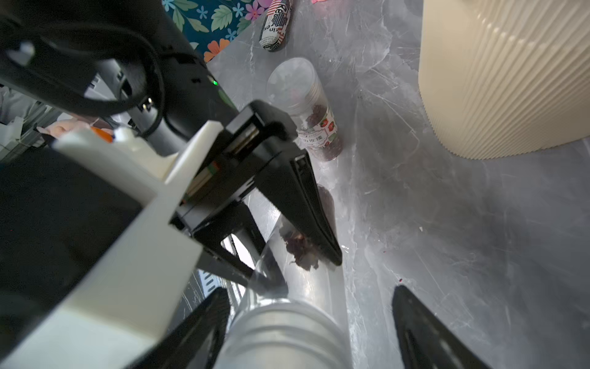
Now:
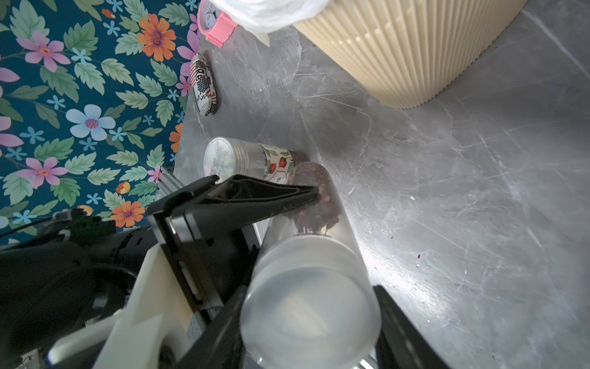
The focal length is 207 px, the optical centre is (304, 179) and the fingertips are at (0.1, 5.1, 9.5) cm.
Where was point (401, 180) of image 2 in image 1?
[419, 208]
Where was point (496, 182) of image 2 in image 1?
[499, 254]
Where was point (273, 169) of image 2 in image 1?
[324, 125]
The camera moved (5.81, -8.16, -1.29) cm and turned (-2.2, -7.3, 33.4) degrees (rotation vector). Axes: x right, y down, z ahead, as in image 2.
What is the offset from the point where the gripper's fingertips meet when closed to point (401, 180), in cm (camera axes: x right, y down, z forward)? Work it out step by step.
Match in image 1: (419, 208)
Lens distortion: small
Corrected for the turn = (419, 208) rotated by (2.2, 7.3, -33.4) degrees = (450, 121)
Parallax in y = 121 - 180 = -59 px
Pixels from centre = 121 - 179 = -58 px
Depth = (focal length · move down - pixels from centre · move ahead) / parallax = (207 · (-8.16) - (-58) · (-1.29)) / (-59) = (-1689.12 - 74.82) / (-59) = -1763.94 / (-59) = 29.9 cm
Right of the camera = (x - centre x) · depth / focal length = (401 - 304) · 29.9 / 207 = 14.0 cm
Down from the camera = (y - centre y) · depth / focal length = (180 - 179) · 29.9 / 207 = 0.1 cm
Offset = (right, down, depth) - fingertips = (14.0, 0.1, 29.9) - (0.1, 5.1, 9.5) = (13.9, -5.0, 20.4) cm
Between the fingers? no
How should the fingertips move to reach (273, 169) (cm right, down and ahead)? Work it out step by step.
Match in image 1: (324, 125)
Lens distortion: small
Corrected for the turn = (324, 125) rotated by (2.2, 7.3, -33.4) degrees = (314, 107)
Parallax in y = 107 - 169 = -62 px
Pixels from centre = 107 - 179 = -72 px
Depth = (focal length · move down - pixels from centre · move ahead) / parallax = (207 · (-8.16) - (-72) · (-1.29)) / (-62) = (-1689.12 - 92.88) / (-62) = -1782 / (-62) = 28.7 cm
Right of the camera = (x - centre x) · depth / focal length = (273 - 304) · 28.7 / 207 = -4.3 cm
Down from the camera = (y - centre y) · depth / focal length = (169 - 179) · 28.7 / 207 = -1.4 cm
Offset = (right, down, depth) - fingertips = (-4.3, -1.4, 28.7) - (0.1, 5.1, 9.5) = (-4.4, -6.5, 19.2) cm
Between the fingers? no
